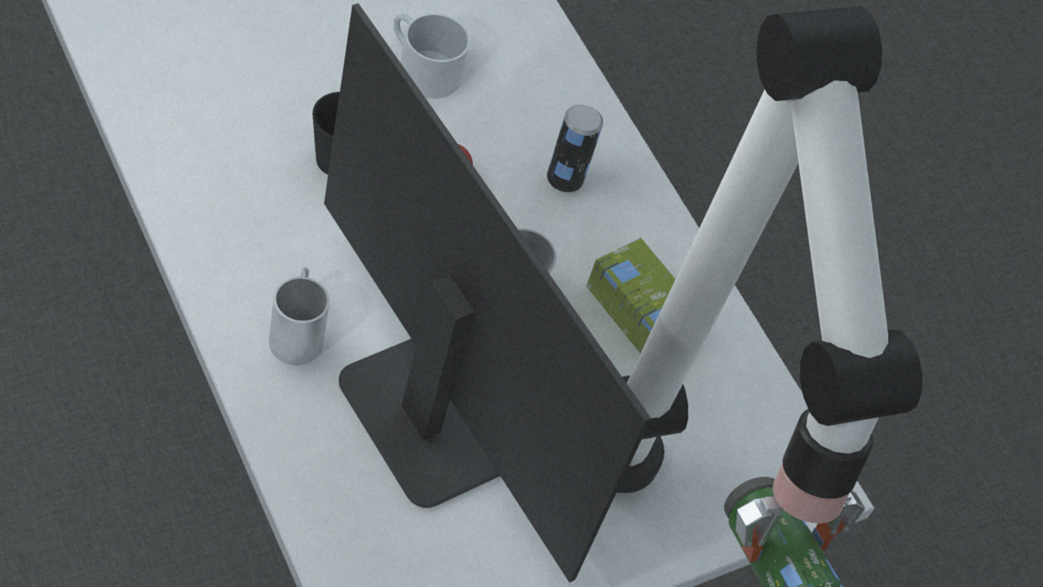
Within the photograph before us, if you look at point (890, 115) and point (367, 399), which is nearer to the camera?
point (367, 399)

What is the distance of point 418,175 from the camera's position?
1.928 metres

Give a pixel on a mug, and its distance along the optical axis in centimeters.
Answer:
(303,307), 218.0 centimeters

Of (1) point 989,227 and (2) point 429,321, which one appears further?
(1) point 989,227

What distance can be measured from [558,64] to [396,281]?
590 mm

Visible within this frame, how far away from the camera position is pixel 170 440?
9.831 feet

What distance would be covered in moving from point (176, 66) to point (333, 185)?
0.395m

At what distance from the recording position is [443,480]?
2.105 m

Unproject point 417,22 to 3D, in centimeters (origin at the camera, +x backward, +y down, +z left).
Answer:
(-244.5, -38.3, 14.7)

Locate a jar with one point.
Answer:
(784, 545)

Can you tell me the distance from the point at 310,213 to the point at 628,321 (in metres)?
0.448

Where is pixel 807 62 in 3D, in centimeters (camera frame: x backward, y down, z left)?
(-150.1, -20.0, -24.8)

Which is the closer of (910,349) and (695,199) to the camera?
(910,349)

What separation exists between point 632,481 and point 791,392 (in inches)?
11.39

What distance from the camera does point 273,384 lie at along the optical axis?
7.055 feet

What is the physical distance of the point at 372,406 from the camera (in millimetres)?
2146

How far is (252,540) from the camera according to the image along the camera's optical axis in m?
2.917

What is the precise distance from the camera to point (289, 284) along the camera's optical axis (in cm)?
213.1

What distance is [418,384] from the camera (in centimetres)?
208.0
